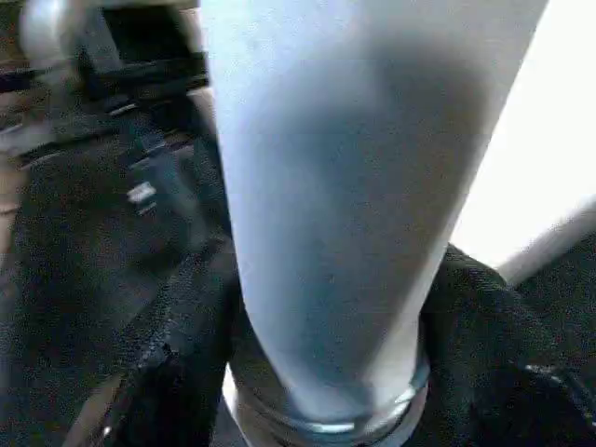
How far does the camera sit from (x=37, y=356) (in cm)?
11.8
